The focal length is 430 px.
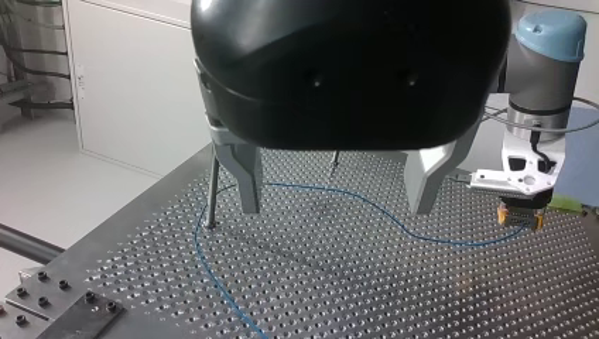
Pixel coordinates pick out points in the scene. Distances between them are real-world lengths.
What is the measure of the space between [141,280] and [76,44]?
154.0 centimetres

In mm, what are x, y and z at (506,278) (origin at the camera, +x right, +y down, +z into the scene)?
(320, 152, 682)

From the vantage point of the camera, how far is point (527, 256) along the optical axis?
74.6 centimetres

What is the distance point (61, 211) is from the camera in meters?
1.639

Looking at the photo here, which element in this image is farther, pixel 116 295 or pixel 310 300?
pixel 310 300

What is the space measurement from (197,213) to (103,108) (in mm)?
1401

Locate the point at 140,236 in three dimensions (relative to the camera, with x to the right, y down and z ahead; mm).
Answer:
(-235, 77, 617)

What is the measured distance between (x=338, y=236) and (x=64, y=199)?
1411mm

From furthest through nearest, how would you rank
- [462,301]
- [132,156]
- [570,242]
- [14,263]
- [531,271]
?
[132,156]
[14,263]
[570,242]
[531,271]
[462,301]

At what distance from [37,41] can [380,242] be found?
6.737ft

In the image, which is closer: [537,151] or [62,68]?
[537,151]

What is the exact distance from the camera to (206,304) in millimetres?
535

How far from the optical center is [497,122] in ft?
4.428

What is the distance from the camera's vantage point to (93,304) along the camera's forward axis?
1.635 ft

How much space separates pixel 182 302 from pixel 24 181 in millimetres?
1574

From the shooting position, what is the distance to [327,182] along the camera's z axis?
841mm

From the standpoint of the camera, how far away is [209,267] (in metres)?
0.587

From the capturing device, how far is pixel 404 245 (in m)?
0.711

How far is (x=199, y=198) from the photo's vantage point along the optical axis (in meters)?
0.721

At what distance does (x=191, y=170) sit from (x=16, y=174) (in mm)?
1388

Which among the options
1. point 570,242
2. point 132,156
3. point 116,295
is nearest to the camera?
point 116,295

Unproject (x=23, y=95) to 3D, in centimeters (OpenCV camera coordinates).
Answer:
(-135.9, -42.4, 208.0)

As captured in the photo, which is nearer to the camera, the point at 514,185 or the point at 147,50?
the point at 514,185
